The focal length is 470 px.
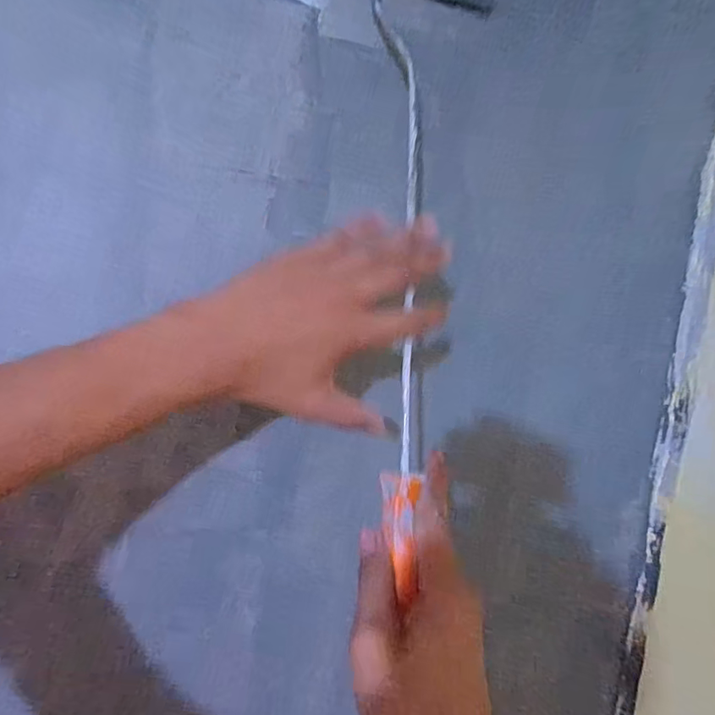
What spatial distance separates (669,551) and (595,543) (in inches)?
3.05

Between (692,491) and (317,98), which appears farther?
(692,491)

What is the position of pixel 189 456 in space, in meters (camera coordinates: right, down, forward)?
(-0.151, 0.089, 0.421)

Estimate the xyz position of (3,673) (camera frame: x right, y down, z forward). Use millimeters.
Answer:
(-310, 277, 408)

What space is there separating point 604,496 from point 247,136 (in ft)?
1.842

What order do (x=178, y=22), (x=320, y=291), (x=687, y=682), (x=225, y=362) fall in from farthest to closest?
1. (x=687, y=682)
2. (x=178, y=22)
3. (x=320, y=291)
4. (x=225, y=362)

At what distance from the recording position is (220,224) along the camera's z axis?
1.301 feet

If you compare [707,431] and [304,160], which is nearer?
[304,160]

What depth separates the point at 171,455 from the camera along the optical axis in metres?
0.415

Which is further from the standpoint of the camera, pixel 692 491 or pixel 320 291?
pixel 692 491

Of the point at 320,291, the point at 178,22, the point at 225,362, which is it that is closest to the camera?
the point at 225,362

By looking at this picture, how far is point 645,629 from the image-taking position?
586 mm

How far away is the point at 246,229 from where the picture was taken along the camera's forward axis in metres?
0.404

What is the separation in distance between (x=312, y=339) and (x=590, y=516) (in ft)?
1.531

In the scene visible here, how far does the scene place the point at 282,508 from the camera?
0.453 meters

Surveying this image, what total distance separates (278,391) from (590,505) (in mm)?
464

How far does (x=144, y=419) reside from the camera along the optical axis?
253mm

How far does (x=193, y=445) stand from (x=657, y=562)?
553 millimetres

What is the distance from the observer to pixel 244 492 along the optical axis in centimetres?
44.2

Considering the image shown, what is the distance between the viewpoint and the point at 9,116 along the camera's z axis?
0.347m

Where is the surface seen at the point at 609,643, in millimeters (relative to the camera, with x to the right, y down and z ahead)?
(311, 354, 600)

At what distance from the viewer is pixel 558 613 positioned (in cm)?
58.8

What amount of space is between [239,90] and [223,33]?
0.143ft
